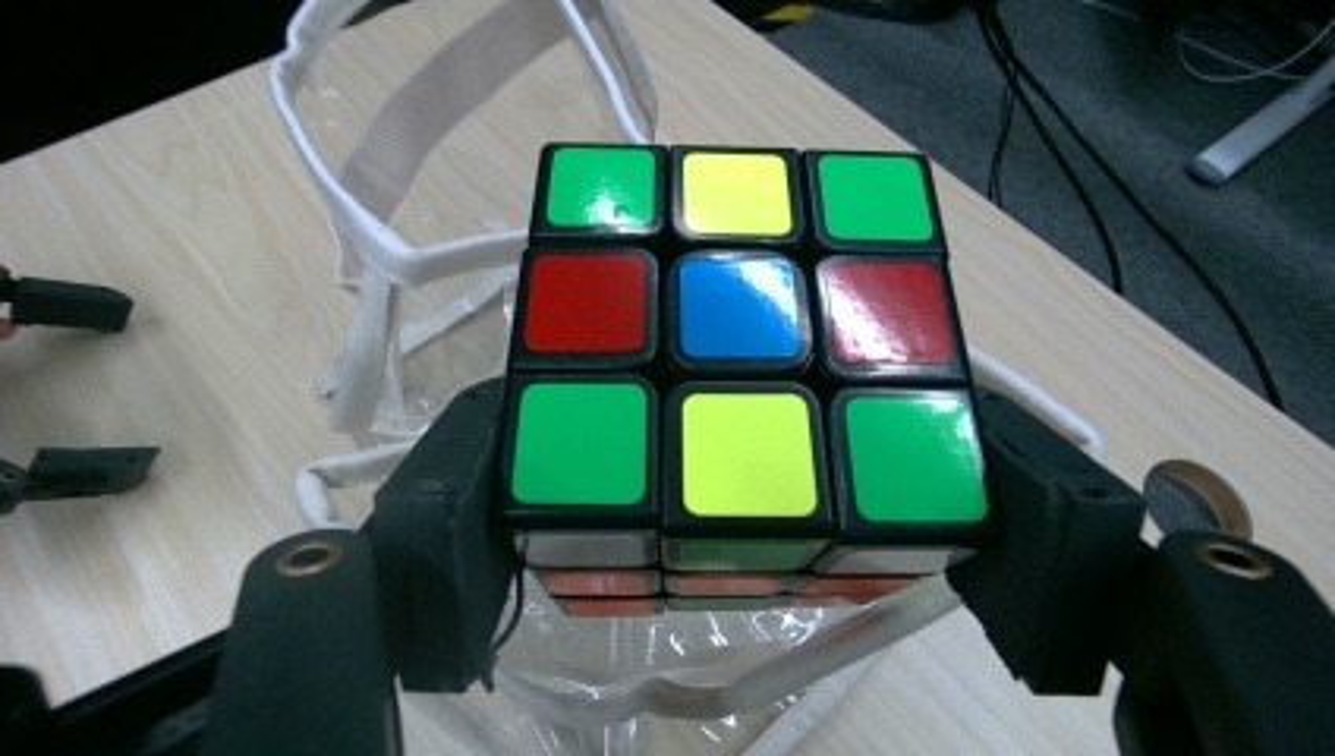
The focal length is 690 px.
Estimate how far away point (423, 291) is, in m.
0.348
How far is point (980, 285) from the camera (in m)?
0.376
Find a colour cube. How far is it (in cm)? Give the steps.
Pixel: (744, 448)
Edges: (508, 381), (968, 381)
Size in the image = 968 - 508 = 460 px
Actual size ≈ 5.3 cm
Distance from the camera = focal length × actual size / size in the image = 690 × 5.3 / 460 = 8.0 cm
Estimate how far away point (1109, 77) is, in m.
1.438
